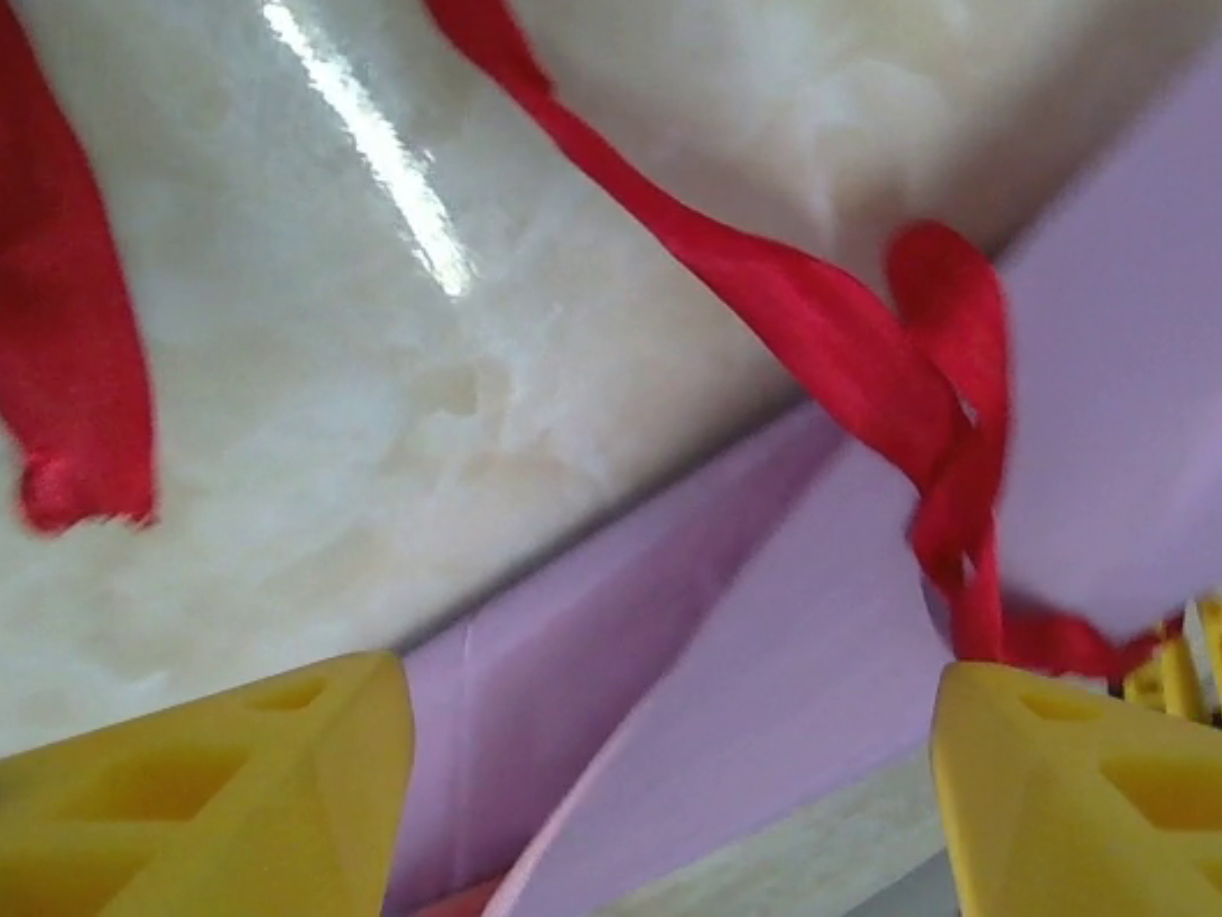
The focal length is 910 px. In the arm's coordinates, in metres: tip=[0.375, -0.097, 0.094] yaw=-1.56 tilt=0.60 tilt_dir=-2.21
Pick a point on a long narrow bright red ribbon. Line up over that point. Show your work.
Long narrow bright red ribbon: pixel (889, 371)
Spot straight below the gripper: (434, 271)
Gap right in the image ≈ 0.067 m
Gap up in the image ≈ -0.023 m
Image right, in the arm's axes = (cos(yaw), sin(yaw)) = (cos(-1.56), sin(-1.56)) = (0.011, -1.000)
Image up, in the arm's axes = (-sin(yaw), cos(yaw)) = (1.000, 0.011)
Move = gap right × image right + gap up × image up = 0.067 × (0.011, -1.000) + (-0.023) × (1.000, 0.011) = (-0.022, -0.067) m
Goal = tip + move = (0.375, -0.097) + (-0.022, -0.067) = (0.353, -0.164) m
Length of the move = √((-0.022)² + (-0.067)²) = 0.071 m
Lined up before the move (within 0.02 m)? 0.071 ≥ 0.02, so no
